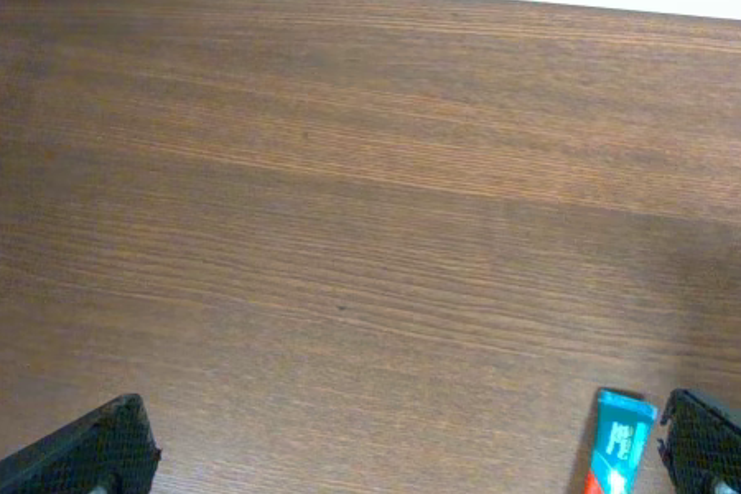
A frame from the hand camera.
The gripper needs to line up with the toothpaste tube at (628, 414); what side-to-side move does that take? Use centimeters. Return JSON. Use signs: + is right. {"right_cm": 13.7}
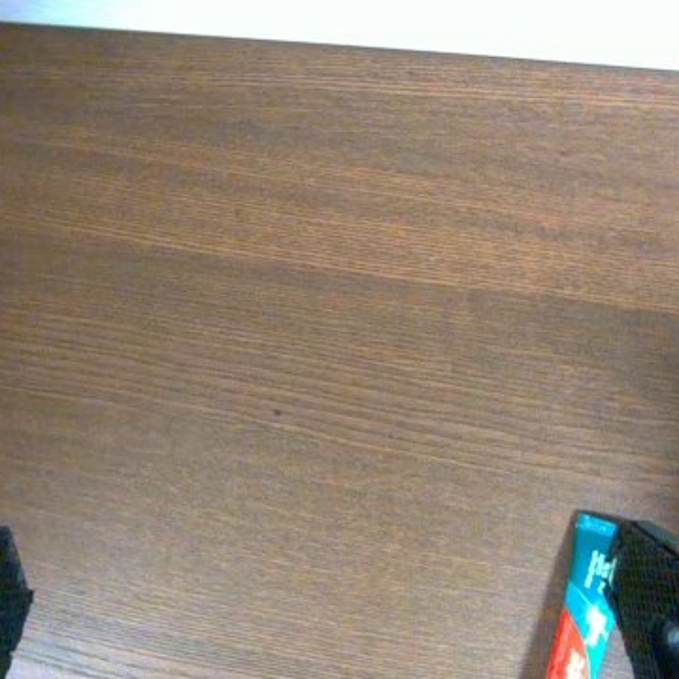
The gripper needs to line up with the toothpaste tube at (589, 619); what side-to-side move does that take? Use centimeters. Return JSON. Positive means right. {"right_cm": 14.1}
